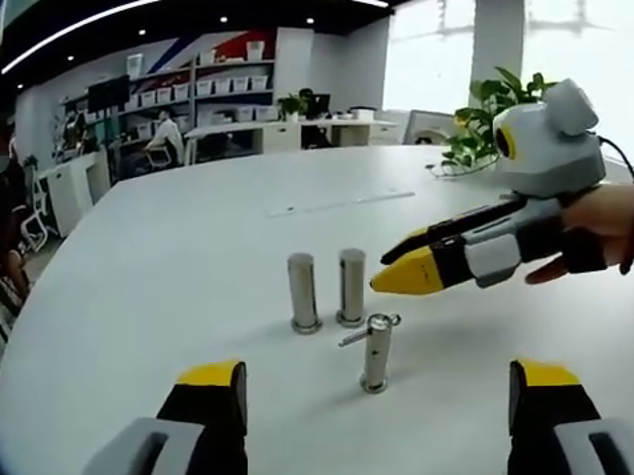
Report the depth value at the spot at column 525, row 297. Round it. 24 cm.
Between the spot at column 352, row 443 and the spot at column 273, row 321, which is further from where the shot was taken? The spot at column 273, row 321.
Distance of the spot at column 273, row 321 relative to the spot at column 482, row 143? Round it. 73 cm.
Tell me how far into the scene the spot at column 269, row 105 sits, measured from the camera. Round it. 476 cm.
